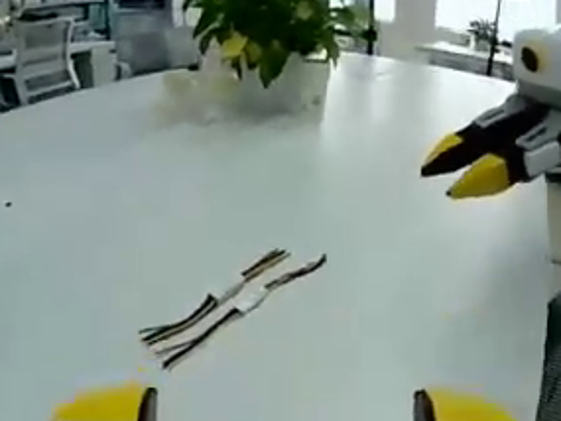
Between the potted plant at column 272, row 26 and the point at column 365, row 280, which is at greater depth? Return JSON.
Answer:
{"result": "potted plant at column 272, row 26"}
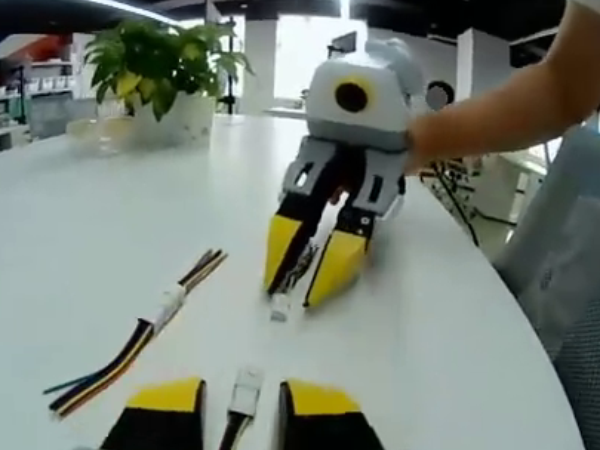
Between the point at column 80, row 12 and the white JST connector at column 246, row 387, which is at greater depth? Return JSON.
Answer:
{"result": "point at column 80, row 12"}
